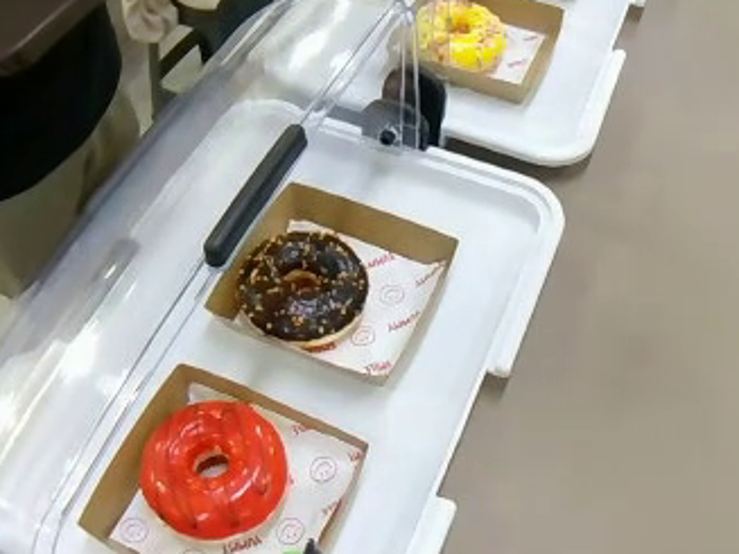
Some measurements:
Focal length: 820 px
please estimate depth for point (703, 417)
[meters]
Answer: 0.548 m.
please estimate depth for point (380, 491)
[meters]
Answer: 0.508 m.
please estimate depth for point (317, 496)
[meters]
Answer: 0.498 m.
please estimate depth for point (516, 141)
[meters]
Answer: 0.671 m.
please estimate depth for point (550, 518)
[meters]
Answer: 0.507 m.
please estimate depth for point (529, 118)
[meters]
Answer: 0.713 m.
